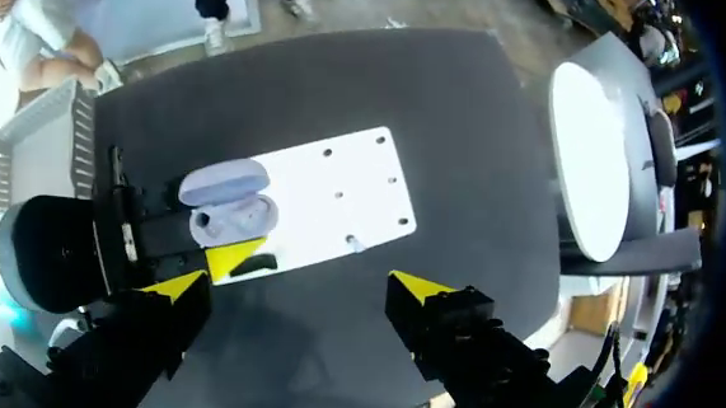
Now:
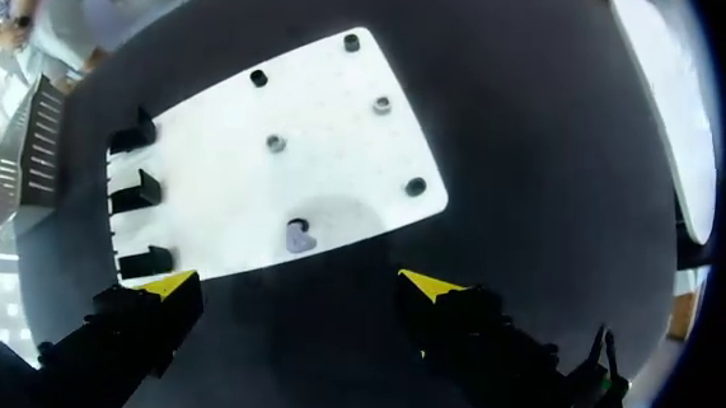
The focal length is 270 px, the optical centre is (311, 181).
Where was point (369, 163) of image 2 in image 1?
[385, 209]
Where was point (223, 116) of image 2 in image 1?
[303, 172]
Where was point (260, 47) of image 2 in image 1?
[322, 125]
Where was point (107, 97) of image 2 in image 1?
[166, 122]
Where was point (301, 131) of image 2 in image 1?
[353, 190]
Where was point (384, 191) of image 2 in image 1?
[391, 222]
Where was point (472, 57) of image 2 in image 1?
[437, 153]
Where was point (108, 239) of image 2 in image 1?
[193, 250]
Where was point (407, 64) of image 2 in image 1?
[405, 155]
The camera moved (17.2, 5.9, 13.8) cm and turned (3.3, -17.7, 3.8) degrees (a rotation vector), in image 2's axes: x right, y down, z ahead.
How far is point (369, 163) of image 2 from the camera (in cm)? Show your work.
In image 1: (385, 209)
Lens distortion: small
Corrected for the turn = (385, 209) rotated by (-3.3, 17.7, -3.8) degrees = (490, 222)
Disparity in x = 490 - 369 = 121 px
Pixels from centre = 490 - 311 = 179 px
Depth = (focal length * move right - pixels from centre * move ahead) / disparity = (270 * 17.2 - 179 * 13.8) / 121 = (4644 - 2470.2) / 121 = 2173.8 / 121 = 18.0 cm
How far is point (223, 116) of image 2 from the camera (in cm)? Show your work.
In image 1: (303, 172)
Lens distortion: small
Corrected for the turn = (303, 172) rotated by (-3.3, 17.7, -3.8) degrees = (388, 185)
Disparity in x = 388 - 223 = 165 px
Pixels from centre = 388 - 311 = 77 px
Depth = (focal length * move right - pixels from centre * move ahead) / disparity = (270 * 17.2 - 77 * 13.8) / 165 = (4644 - 1062.6) / 165 = 3581.4 / 165 = 21.7 cm
